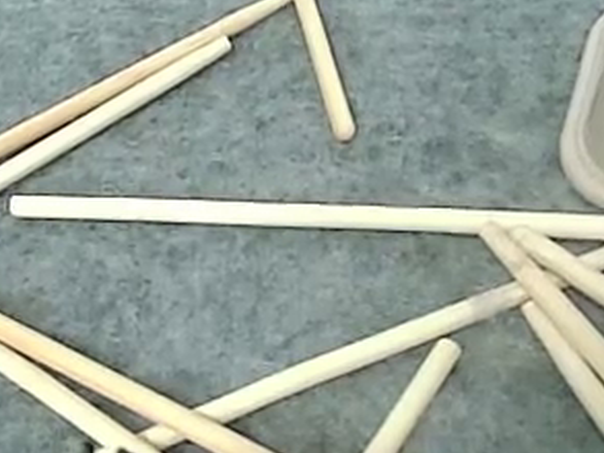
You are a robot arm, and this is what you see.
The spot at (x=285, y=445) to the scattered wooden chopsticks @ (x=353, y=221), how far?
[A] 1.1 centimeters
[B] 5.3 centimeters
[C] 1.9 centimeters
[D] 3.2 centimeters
[B] 5.3 centimeters

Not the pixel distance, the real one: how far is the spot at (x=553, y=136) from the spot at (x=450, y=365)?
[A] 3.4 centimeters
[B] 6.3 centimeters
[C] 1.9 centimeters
[B] 6.3 centimeters

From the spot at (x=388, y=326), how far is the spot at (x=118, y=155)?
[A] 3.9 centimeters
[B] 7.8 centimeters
[B] 7.8 centimeters

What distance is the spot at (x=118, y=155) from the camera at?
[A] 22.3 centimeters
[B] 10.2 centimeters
[A] 22.3 centimeters

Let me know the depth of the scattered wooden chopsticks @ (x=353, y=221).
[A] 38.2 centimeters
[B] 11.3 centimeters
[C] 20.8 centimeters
[C] 20.8 centimeters

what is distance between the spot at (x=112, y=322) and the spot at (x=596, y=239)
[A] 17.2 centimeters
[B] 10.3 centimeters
[B] 10.3 centimeters

